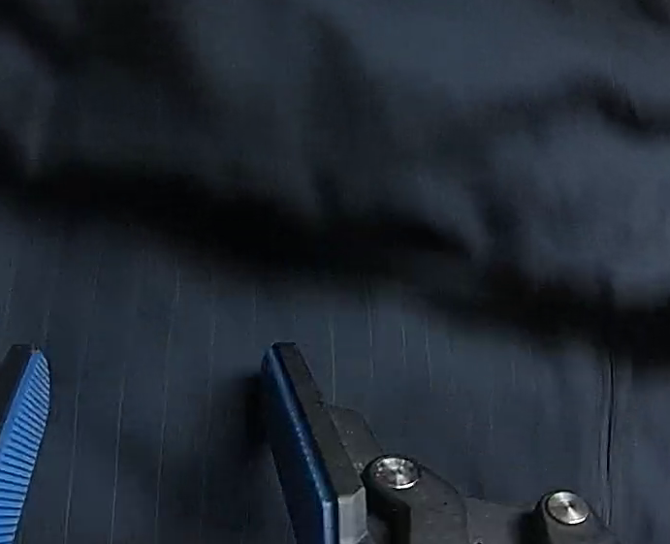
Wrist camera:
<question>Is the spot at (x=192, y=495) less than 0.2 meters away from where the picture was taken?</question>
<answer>Yes</answer>
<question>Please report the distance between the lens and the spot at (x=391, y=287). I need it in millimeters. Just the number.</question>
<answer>162</answer>
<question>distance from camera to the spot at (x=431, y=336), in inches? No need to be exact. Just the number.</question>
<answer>6</answer>
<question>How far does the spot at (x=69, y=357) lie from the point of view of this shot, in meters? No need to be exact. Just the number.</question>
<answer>0.12</answer>
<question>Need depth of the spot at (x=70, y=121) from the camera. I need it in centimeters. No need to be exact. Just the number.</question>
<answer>13</answer>
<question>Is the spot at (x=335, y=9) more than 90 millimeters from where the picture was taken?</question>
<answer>Yes</answer>
